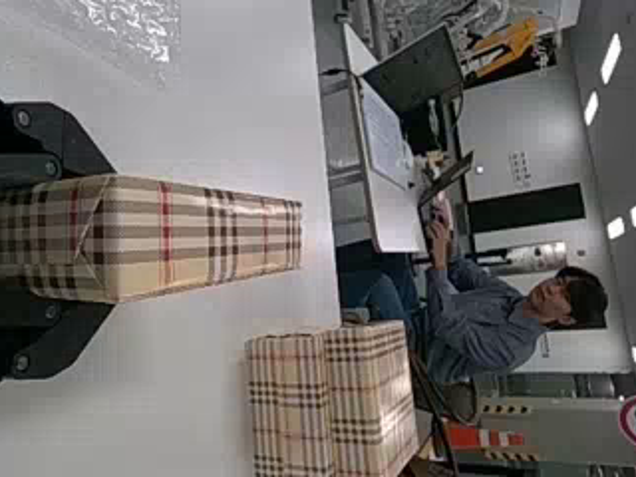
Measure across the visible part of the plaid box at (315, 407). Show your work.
Actual span ≈ 12.4 cm
Endpoints: (253, 415), (413, 397)
Apparent span = √((413 − 253)² + (415 − 397)²) = 161 px
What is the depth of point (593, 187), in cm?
662.6
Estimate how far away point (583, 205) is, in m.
6.70
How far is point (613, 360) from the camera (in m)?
6.47
